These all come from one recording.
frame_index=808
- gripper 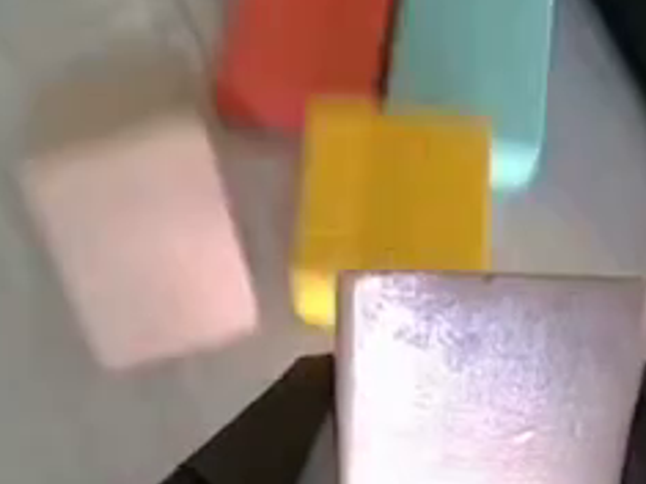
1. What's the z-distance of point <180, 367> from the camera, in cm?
16.6 cm
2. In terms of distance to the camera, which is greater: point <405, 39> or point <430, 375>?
point <405, 39>
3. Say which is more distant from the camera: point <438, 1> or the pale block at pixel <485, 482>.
point <438, 1>
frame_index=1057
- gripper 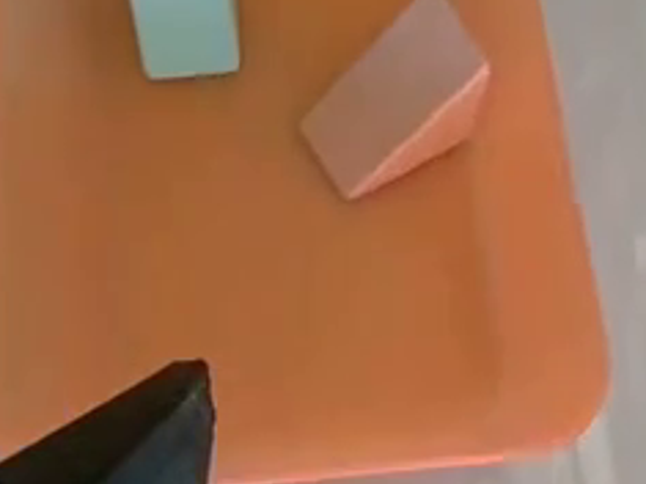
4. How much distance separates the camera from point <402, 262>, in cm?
25.5 cm
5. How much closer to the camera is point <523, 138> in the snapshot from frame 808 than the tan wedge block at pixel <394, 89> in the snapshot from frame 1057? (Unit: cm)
8.2 cm
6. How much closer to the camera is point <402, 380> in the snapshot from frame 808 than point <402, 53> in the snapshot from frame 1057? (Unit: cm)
15.4 cm
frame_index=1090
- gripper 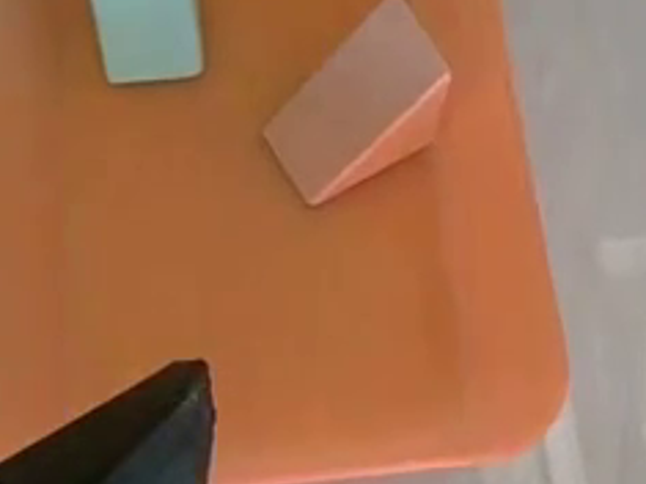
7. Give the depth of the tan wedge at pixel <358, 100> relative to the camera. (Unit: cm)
24.6 cm
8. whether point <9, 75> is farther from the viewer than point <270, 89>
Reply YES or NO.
NO
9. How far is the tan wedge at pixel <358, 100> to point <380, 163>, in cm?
2.2 cm
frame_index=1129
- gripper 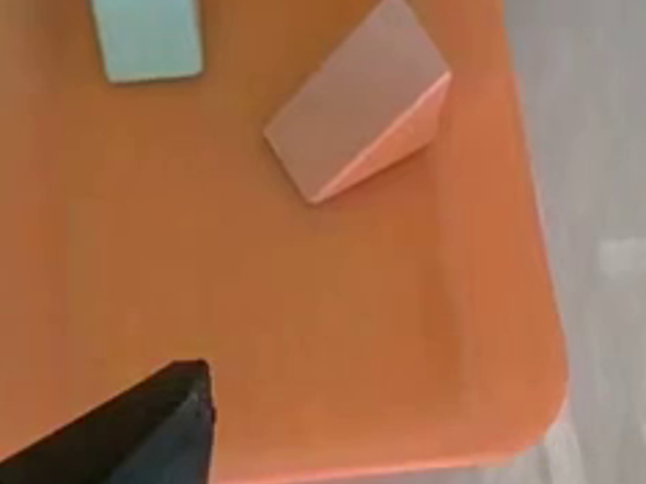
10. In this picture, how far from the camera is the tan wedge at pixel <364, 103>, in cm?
24.5 cm
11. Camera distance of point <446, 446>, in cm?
23.9 cm
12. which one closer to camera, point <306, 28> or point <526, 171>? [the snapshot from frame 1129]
point <526, 171>
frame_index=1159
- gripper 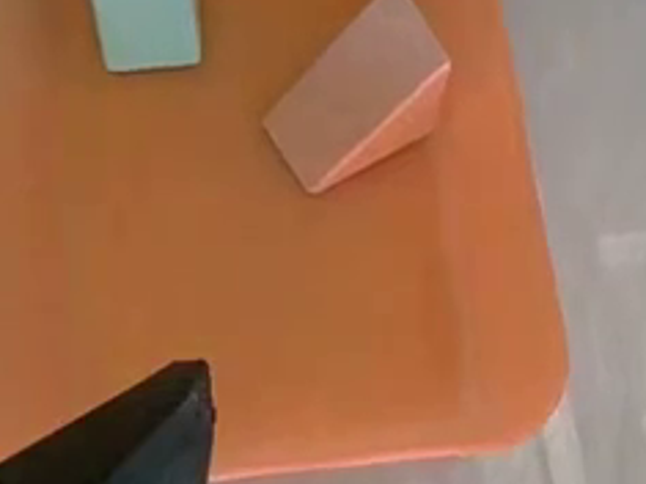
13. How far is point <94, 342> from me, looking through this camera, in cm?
24.8 cm
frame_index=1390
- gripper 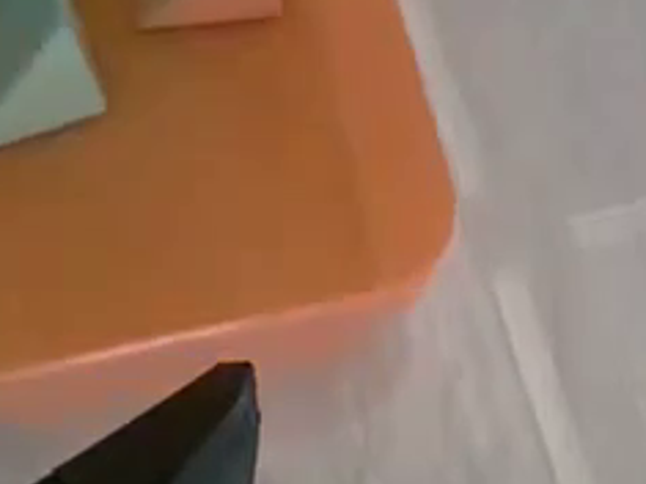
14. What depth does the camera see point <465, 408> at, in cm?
22.0 cm
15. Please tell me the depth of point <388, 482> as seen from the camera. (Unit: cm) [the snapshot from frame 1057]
23.7 cm
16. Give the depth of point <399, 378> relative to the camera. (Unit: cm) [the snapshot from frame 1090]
24.5 cm
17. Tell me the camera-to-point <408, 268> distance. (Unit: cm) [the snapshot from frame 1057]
25.5 cm
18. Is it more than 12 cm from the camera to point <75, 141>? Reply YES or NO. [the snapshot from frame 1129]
YES
